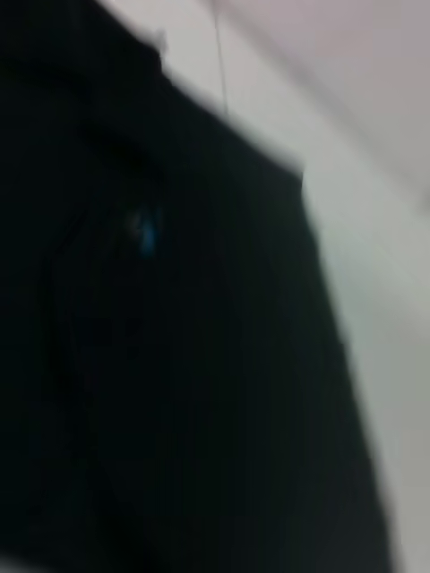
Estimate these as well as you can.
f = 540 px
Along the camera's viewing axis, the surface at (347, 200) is 29.6 in out.
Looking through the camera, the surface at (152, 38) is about 23.9 in away.
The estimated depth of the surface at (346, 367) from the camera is 20.0 in.
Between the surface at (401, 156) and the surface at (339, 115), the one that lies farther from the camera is the surface at (401, 156).
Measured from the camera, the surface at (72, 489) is 10.7 in away.
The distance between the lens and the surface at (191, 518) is 12.2 in.
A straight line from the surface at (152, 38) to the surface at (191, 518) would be 20.0 in long.
